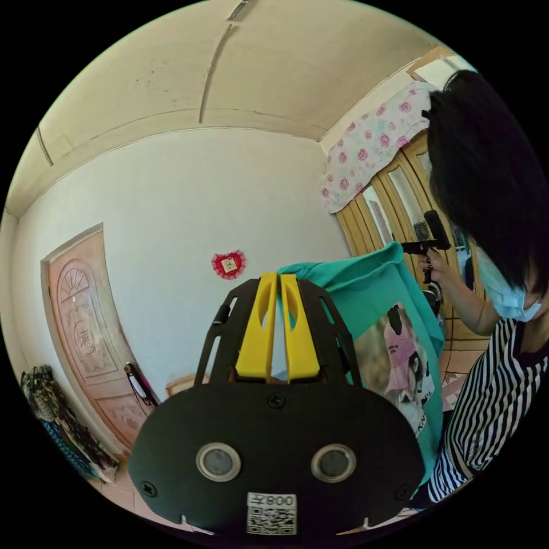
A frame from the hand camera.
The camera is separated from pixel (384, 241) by 148cm.
